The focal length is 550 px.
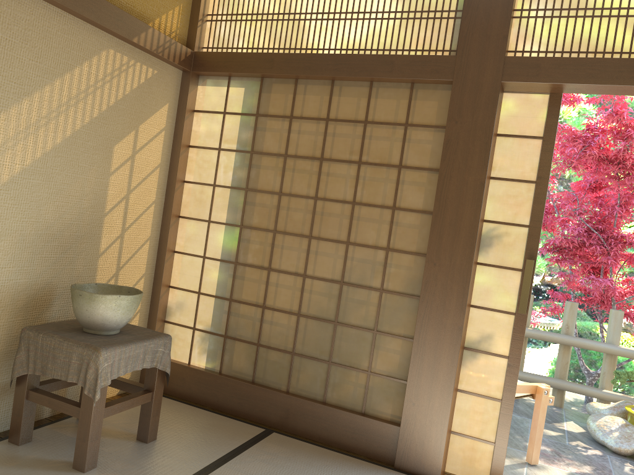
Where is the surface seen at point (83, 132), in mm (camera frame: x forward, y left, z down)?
(3088, 1315, -590)

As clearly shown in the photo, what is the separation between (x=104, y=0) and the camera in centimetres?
301

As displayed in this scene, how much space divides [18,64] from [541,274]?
315 inches

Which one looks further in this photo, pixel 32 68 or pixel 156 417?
pixel 156 417

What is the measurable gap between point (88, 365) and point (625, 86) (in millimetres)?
2942

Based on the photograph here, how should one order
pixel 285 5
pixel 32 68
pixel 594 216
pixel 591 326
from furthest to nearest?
pixel 591 326 > pixel 594 216 > pixel 285 5 > pixel 32 68

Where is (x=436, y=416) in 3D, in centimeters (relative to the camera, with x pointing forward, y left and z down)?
(305, -66, 99)

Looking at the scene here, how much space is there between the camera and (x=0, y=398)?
2.85 m

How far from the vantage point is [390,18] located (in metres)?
3.32

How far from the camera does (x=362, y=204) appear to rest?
3.34m

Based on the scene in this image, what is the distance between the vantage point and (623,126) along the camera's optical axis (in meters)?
4.89

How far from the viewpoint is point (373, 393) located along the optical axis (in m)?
3.29

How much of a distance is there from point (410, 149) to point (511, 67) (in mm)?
695

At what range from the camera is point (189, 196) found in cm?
384

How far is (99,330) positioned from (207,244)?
113 centimetres

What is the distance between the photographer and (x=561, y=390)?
5321 millimetres

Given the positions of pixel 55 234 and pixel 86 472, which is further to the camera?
pixel 55 234

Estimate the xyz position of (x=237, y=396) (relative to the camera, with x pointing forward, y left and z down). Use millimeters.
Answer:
(3592, 520, 1039)

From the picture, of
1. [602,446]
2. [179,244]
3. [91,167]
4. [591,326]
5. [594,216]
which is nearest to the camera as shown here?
[91,167]

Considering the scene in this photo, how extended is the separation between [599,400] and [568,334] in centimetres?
67

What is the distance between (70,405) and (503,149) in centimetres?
266

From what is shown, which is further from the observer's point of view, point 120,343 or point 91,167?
point 91,167

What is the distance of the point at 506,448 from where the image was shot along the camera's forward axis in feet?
10.1
